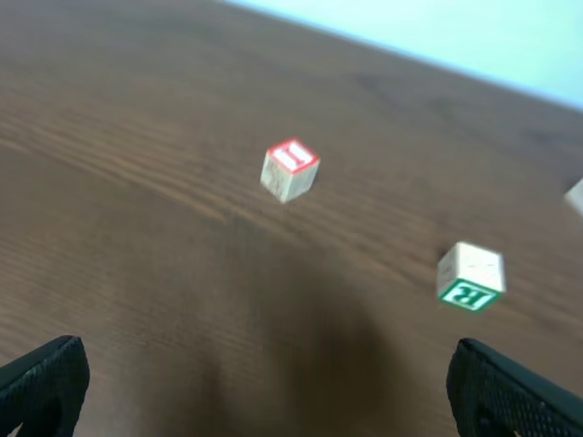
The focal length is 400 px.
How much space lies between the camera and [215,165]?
30.8 centimetres

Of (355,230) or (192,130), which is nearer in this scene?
(355,230)

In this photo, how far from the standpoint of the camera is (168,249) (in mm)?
251

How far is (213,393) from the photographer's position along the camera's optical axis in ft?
0.664

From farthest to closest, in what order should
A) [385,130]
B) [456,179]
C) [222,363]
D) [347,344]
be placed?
1. [385,130]
2. [456,179]
3. [347,344]
4. [222,363]

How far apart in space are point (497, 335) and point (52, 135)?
0.349 meters

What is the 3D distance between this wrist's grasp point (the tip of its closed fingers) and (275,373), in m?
0.133

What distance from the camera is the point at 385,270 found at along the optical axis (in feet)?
0.919

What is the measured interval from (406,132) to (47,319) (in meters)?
0.340

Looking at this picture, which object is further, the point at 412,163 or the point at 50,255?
the point at 412,163

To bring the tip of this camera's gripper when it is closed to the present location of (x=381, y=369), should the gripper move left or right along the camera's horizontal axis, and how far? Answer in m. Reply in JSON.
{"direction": "right", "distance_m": 0.060}

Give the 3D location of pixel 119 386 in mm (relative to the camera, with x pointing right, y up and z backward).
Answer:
(-87, -85, -194)

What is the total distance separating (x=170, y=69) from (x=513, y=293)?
0.353 m

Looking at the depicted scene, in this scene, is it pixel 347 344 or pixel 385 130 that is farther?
pixel 385 130

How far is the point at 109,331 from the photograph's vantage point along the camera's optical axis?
20.9 cm

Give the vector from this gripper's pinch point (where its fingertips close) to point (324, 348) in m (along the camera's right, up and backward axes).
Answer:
(0.026, -0.043, -0.138)

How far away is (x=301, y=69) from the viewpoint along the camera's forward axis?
43.1cm

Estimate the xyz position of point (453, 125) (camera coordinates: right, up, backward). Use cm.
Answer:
(16.8, 9.7, -42.3)

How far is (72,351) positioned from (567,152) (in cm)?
50.3

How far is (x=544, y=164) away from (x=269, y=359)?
356mm

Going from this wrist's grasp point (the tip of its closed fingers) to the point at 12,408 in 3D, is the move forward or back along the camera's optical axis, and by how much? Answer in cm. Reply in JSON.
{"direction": "back", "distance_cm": 2.8}

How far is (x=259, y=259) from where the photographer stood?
262mm

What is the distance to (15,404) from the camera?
6.7 cm

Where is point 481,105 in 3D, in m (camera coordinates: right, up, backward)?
(0.217, 0.130, -0.464)

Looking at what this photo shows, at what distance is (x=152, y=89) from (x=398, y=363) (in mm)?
303

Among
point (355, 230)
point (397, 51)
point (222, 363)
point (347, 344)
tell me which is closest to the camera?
point (222, 363)

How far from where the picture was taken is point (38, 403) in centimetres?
7.4
